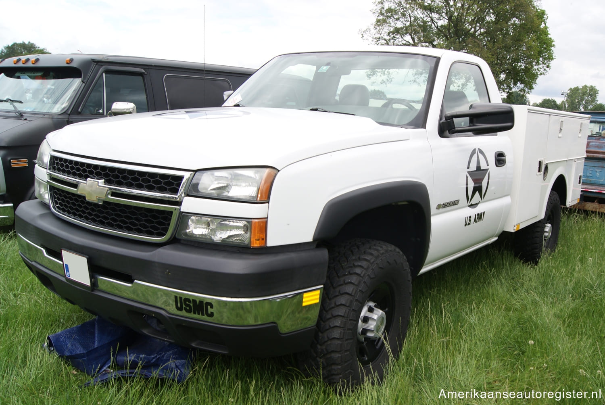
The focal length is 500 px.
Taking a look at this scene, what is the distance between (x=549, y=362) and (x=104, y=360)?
234 centimetres

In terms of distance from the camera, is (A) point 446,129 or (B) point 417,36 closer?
(A) point 446,129

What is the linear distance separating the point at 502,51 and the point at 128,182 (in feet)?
115

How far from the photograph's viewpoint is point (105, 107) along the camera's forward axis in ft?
18.8

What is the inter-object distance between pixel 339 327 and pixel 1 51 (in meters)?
82.3

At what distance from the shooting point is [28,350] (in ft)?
8.70

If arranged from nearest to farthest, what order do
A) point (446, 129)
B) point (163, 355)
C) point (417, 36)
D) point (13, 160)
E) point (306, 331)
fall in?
point (306, 331) → point (163, 355) → point (446, 129) → point (13, 160) → point (417, 36)

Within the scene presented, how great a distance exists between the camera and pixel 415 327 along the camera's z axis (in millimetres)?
3102

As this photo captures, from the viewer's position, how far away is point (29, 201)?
2832mm

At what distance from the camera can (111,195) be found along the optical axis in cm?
215

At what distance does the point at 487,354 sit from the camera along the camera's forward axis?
9.29ft

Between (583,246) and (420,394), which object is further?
(583,246)

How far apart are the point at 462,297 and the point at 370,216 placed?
1.50 metres

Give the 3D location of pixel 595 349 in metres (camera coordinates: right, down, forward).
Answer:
(1.67, 0.84, 2.88)

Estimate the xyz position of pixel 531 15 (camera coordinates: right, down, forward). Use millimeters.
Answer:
(15384, -12538, 33812)

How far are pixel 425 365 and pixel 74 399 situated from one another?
1.73 metres

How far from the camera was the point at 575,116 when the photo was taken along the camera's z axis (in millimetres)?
4945

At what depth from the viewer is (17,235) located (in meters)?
2.67

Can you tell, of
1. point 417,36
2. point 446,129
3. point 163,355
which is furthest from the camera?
point 417,36

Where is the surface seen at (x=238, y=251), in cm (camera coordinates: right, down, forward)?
(-24, 19, 193)

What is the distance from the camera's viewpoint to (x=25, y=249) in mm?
2604

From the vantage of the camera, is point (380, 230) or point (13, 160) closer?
point (380, 230)

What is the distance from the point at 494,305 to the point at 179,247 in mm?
2468
